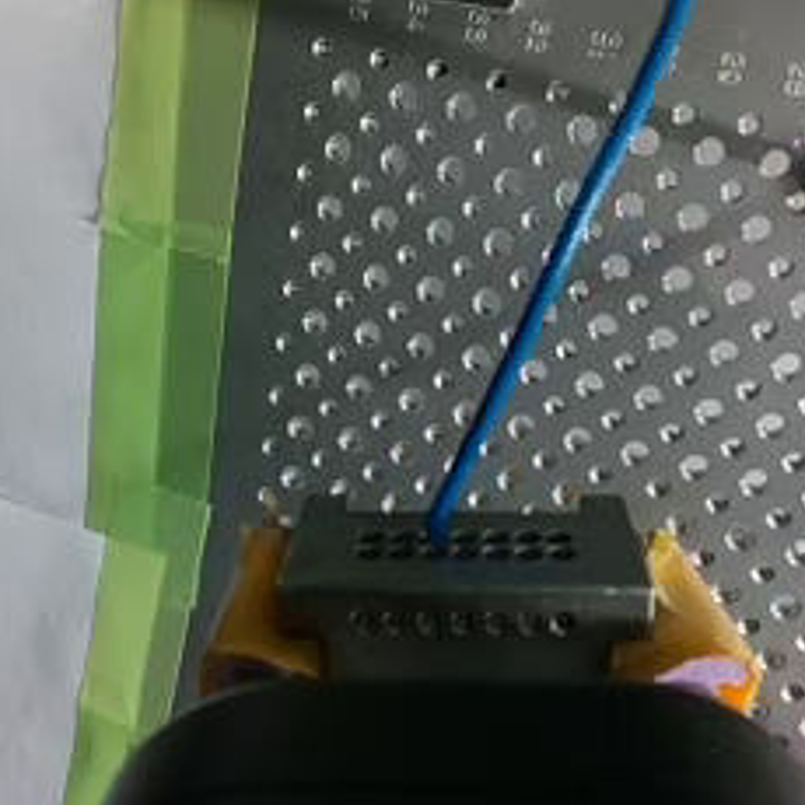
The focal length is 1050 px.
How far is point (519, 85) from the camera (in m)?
0.336
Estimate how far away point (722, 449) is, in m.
0.353
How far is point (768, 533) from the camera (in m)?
0.354
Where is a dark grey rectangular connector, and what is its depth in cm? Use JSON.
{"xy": [509, 607], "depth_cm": 11.6}
